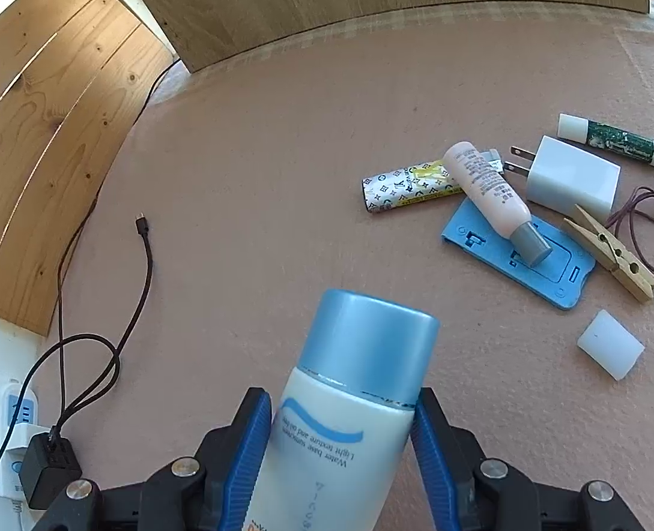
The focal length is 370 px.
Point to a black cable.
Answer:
(147,271)

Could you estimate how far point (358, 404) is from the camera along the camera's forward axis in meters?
0.099

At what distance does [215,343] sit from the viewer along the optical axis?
0.221 m

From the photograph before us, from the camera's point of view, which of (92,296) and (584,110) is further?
(92,296)

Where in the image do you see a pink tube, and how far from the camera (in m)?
(493,191), 0.160 m

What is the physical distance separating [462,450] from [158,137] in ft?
1.375

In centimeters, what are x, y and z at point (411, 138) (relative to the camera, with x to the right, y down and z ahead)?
(5.4, -8.4, 22.9)

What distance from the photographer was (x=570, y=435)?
0.126 m

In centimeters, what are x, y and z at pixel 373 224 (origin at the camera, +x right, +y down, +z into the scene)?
(2.7, -2.4, 21.2)

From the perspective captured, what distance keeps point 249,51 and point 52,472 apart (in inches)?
18.61

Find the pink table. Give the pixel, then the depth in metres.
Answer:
(277, 155), 0.272 metres

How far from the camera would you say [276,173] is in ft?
0.864

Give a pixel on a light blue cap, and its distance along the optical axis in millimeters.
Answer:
(370, 339), 104 millimeters

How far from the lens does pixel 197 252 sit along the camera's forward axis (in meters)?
0.262

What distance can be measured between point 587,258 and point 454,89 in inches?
6.03

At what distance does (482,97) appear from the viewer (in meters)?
0.222

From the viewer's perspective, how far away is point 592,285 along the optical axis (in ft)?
0.487

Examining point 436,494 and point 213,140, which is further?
point 213,140

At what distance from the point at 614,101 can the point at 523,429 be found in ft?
0.741

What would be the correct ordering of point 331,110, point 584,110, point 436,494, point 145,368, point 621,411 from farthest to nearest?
point 331,110 > point 145,368 > point 584,110 > point 621,411 > point 436,494

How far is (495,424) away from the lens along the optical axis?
0.142m
